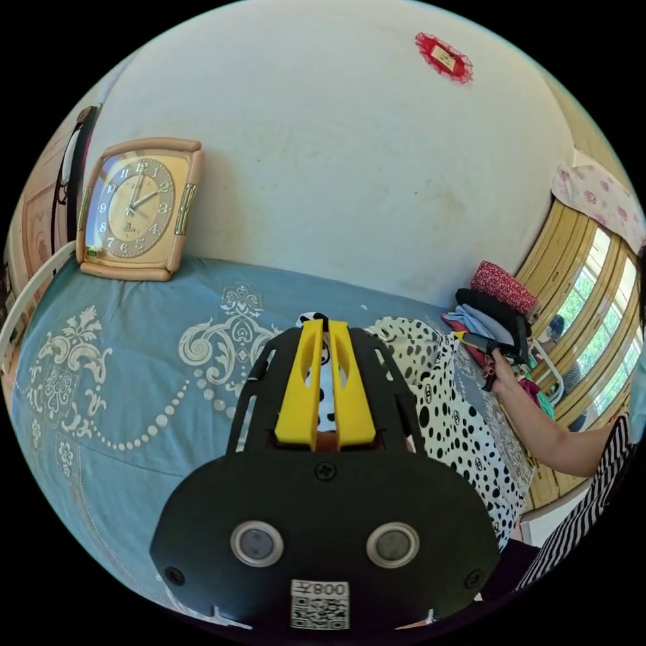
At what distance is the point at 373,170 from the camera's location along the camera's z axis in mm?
451

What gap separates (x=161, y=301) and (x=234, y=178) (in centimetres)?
36.9

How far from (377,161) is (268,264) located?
1.600 feet

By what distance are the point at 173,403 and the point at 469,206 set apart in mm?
1151

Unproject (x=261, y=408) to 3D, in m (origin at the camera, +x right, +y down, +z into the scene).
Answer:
(-0.025, 0.032, 0.069)

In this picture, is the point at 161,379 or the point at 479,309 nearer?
the point at 161,379

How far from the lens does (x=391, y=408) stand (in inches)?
2.75

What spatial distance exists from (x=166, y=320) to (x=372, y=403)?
424mm

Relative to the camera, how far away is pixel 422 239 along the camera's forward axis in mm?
665

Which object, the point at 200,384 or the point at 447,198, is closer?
the point at 200,384

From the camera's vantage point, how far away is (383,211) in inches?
21.92

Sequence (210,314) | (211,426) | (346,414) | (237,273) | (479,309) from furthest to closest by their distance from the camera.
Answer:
(479,309), (237,273), (210,314), (211,426), (346,414)

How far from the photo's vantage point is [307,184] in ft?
1.48

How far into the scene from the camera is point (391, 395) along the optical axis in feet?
0.25

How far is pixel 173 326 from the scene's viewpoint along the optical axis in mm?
310

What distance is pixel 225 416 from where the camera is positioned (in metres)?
0.25

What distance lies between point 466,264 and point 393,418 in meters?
1.13

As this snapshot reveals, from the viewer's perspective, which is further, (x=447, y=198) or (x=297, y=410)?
(x=447, y=198)

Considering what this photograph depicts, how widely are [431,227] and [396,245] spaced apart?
0.608ft

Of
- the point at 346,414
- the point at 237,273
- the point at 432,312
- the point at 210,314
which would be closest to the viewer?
the point at 346,414

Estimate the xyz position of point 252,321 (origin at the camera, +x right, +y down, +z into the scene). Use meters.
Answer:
(-0.162, -0.015, 0.406)

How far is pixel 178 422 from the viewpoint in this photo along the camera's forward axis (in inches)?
8.16

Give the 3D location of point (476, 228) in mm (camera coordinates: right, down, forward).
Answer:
(750, -490, 674)
